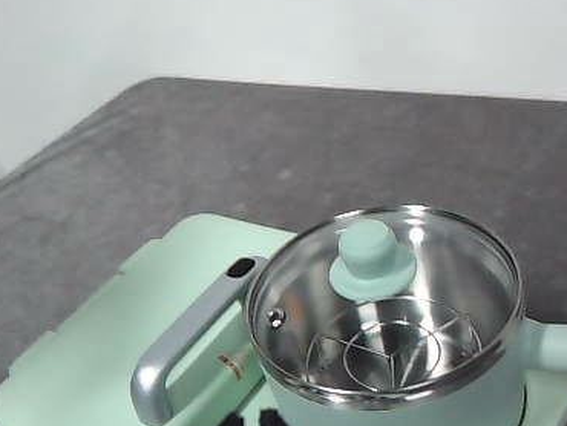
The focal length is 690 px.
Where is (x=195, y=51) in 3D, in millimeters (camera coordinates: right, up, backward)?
(-134, 244, -1067)

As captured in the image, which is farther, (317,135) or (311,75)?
(311,75)

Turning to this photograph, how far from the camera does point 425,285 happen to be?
0.422m

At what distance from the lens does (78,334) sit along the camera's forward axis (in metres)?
0.516

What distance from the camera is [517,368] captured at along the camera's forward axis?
0.372 m

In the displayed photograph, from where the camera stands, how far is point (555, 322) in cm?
53.4

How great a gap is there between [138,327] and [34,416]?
0.314ft

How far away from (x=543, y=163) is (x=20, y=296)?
1.823 ft

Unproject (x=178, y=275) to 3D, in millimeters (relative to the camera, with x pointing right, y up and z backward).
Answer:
(-84, -50, -546)

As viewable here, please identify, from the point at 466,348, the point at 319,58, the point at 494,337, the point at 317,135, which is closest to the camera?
the point at 494,337

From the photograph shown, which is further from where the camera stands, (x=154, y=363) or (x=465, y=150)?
(x=465, y=150)

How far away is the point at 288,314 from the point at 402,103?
51.1cm

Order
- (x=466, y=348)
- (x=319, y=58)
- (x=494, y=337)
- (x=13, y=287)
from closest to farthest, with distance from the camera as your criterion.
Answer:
(x=494, y=337) < (x=466, y=348) < (x=13, y=287) < (x=319, y=58)

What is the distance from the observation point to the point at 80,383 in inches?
18.55

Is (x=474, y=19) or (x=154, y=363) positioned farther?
(x=474, y=19)

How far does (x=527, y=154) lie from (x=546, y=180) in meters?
0.051

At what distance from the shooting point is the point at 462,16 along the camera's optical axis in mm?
802

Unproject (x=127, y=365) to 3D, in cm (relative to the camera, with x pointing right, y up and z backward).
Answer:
(-10.9, -10.7, -47.4)

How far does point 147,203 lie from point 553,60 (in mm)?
477

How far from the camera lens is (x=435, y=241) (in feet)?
1.400

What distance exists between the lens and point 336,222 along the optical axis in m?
0.443

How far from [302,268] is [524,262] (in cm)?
24.9

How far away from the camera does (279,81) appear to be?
1.008m
